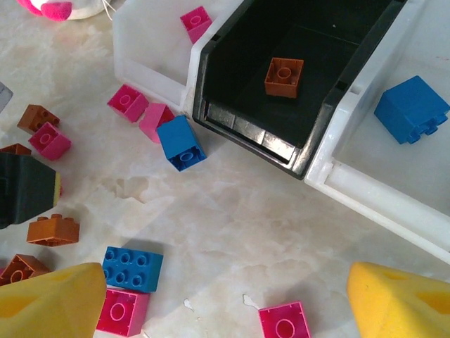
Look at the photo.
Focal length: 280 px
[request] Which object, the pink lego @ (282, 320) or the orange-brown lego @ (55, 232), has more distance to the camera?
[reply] The orange-brown lego sits farther back.
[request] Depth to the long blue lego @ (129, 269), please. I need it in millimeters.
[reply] The depth is 236 mm.
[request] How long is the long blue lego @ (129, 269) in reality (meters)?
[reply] Roughly 0.05 m.
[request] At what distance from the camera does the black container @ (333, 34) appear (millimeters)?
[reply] That's 297 mm.
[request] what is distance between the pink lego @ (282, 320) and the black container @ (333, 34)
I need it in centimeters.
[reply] roughly 28 cm
